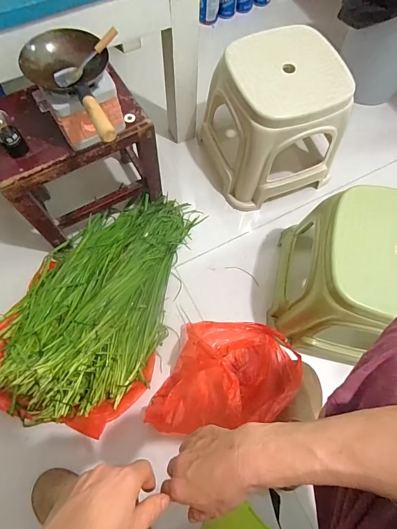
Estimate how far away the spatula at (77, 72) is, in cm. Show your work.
Edge pixels: (56, 83), (117, 33)
True size ≈ 11.7 cm
Size in the image = √((117 − 56)² + (83 − 33)²) = 79 px
Focal length ≈ 330 px
Distance from the camera = focal length × true size / size in the image = 330 × 11.7 / 79 = 48.9 cm
